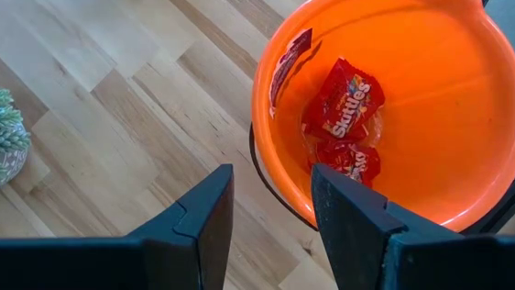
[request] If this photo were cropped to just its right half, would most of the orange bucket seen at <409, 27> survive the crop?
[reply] yes
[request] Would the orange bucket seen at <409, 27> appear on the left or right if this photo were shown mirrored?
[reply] left
